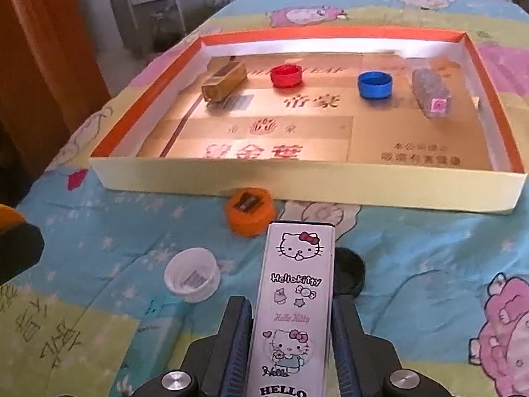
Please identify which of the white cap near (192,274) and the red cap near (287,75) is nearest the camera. The white cap is closer to the camera.
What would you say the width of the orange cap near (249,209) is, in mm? About 30 mm.
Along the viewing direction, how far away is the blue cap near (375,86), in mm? Around 298 mm.
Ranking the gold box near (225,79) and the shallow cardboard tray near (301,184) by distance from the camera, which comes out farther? The gold box, by depth.
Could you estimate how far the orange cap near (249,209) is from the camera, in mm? Close to 229 mm.
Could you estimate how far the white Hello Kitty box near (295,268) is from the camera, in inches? About 5.1 in.
